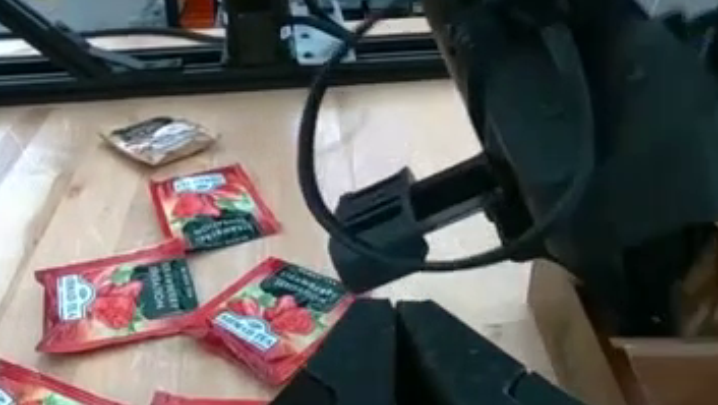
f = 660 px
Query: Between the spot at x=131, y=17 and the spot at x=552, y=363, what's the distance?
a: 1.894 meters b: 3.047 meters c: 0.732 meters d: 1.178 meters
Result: b
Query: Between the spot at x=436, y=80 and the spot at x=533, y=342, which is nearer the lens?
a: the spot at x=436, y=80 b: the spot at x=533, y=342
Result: b
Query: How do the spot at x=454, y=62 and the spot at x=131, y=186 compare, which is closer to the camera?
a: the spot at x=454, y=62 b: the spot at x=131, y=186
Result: a
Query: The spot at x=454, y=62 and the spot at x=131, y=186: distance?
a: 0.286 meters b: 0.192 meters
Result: a
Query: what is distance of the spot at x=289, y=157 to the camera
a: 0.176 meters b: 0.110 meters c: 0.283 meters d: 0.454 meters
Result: d
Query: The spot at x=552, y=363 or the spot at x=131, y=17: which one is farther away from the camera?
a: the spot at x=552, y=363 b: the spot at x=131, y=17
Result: b
